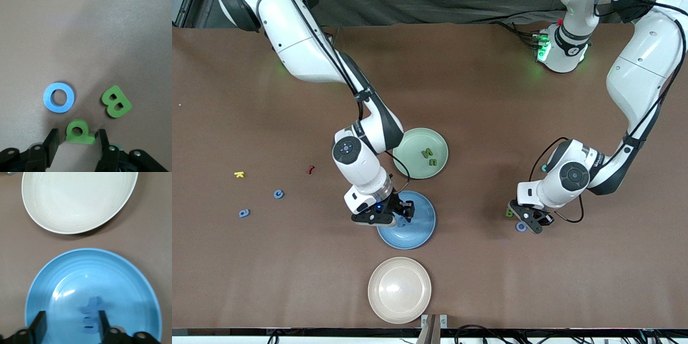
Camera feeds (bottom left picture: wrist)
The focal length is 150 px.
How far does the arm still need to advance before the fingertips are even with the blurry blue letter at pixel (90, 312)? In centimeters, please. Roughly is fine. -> Roughly 6 cm.
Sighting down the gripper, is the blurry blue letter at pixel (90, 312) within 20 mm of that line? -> No.
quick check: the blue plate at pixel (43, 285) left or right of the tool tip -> Left.
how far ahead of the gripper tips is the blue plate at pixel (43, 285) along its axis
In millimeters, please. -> Roughly 81 mm.
